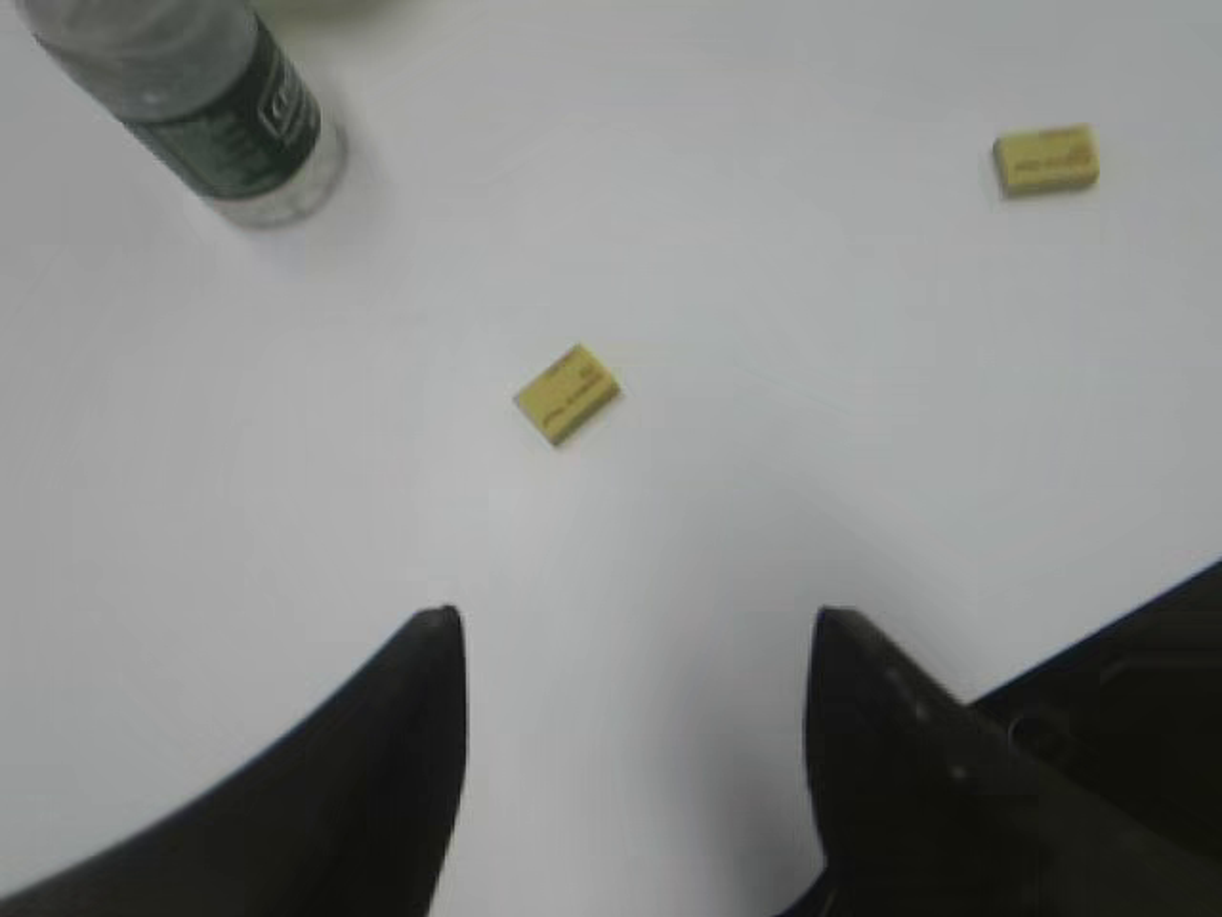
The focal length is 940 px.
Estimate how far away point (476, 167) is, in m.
0.37
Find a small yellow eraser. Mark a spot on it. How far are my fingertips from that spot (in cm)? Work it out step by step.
Where the fingertips would meet: pixel (632, 701), depth ≈ 12.0 cm
Small yellow eraser: pixel (575, 386), depth ≈ 32.6 cm
Forward = object depth − fingertip depth = 32.6 − 12.0 = 20.6 cm
Right of the fingertips ≈ -1.5 cm
Down from the fingertips ≈ -4.8 cm
Straight-line distance = √(forward² + right² + down²) = √(20.6² + (-1.5)² + (-4.8)²) = 21.2 cm
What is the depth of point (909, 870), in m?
0.08
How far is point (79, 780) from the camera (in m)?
0.31
